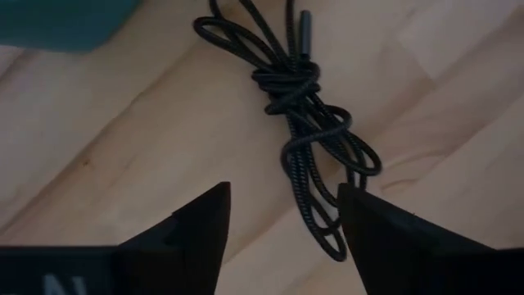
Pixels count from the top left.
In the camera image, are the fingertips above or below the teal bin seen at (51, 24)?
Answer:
Below
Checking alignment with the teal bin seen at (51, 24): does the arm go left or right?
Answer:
Left
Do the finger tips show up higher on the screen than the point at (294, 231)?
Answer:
Yes
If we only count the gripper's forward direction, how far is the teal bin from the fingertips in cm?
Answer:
5.3 cm
